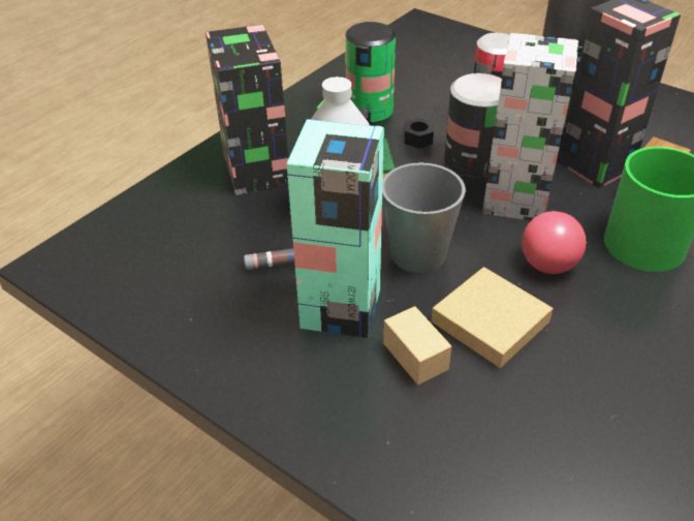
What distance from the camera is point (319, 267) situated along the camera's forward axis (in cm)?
69.4

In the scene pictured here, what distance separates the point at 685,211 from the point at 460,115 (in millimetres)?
278

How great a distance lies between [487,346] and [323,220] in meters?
0.204

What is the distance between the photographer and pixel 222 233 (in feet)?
2.855

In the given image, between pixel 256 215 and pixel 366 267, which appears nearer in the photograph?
pixel 366 267

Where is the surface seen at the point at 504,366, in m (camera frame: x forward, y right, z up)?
(0.719, 0.152, -0.102)

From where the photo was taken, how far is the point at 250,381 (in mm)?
710

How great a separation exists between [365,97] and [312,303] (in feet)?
1.269

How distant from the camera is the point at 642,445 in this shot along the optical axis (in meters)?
0.652

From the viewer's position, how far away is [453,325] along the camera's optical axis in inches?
28.99

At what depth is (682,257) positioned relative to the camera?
81.3 cm

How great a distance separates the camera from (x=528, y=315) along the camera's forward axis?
73.8 cm

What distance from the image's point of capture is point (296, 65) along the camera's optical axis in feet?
7.908

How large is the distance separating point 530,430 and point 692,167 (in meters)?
0.355

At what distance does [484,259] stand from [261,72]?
32.2 cm

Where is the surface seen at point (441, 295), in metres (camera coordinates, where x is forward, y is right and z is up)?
(0.791, 0.100, -0.037)

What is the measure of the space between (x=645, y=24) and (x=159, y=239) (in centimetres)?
58.6

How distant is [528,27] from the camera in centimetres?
259.6

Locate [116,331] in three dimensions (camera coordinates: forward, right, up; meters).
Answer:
(0.759, -0.234, -0.072)

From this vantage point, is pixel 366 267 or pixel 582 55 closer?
pixel 366 267
